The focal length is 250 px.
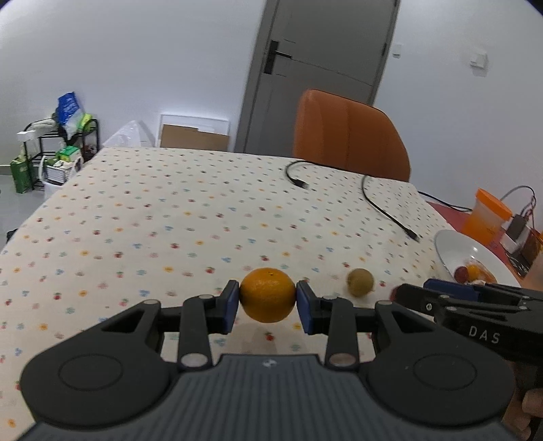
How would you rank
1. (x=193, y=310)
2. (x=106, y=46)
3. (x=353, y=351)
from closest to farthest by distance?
(x=353, y=351), (x=193, y=310), (x=106, y=46)

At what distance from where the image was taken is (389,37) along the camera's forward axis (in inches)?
47.59

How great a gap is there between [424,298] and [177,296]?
7.18 inches

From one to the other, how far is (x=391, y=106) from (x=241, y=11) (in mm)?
1097

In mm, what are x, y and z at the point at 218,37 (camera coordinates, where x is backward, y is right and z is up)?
(-1172, -302, 1125)

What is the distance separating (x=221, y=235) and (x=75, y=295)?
15.5 cm

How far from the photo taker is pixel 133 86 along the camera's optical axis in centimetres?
124.6

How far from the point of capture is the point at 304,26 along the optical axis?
1.177 m

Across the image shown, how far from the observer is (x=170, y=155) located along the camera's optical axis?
1.311 ft

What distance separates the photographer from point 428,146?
104.6 cm

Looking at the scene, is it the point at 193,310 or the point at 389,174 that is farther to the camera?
the point at 389,174

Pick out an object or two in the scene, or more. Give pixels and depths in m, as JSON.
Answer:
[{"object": "flowered tablecloth", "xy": [170, 221], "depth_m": 0.257}]

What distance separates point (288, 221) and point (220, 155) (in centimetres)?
21.0

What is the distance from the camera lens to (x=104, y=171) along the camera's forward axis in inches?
12.34

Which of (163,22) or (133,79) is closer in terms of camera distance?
(163,22)

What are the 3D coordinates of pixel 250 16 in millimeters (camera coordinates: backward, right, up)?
(-1115, -106, 1252)

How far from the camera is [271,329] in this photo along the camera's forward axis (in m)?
0.178

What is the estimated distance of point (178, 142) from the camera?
4.758 ft
